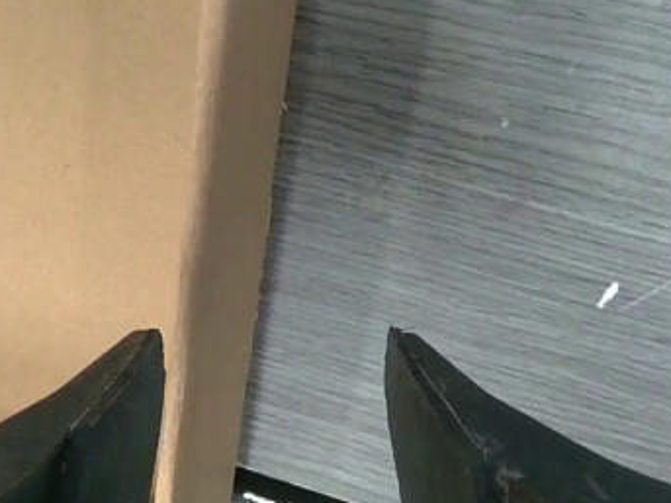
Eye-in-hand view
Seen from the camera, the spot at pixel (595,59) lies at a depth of 0.184 meters.
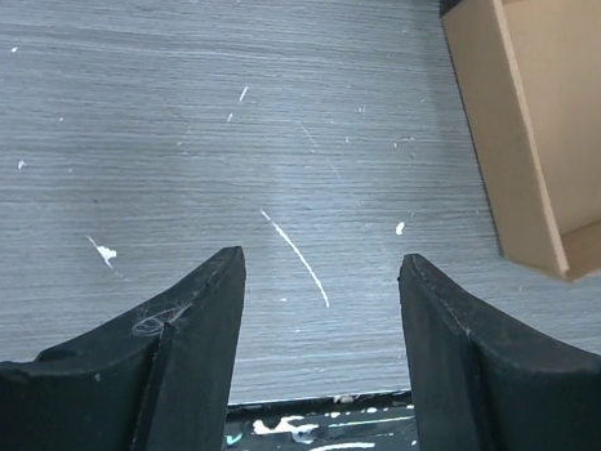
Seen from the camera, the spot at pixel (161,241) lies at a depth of 0.316 meters.
